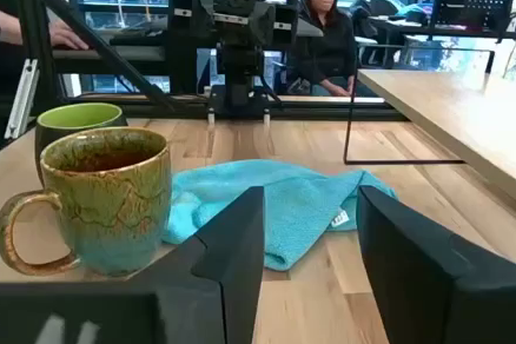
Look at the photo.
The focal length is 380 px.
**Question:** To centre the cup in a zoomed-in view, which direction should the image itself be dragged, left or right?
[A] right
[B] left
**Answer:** A

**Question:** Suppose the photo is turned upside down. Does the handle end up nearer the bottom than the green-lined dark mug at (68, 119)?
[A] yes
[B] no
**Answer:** B

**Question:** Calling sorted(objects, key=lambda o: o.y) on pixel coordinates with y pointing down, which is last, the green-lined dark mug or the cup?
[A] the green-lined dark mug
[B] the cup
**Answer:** B

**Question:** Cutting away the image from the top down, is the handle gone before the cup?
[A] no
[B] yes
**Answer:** A

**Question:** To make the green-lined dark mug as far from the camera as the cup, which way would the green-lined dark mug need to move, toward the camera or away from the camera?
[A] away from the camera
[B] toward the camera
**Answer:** B

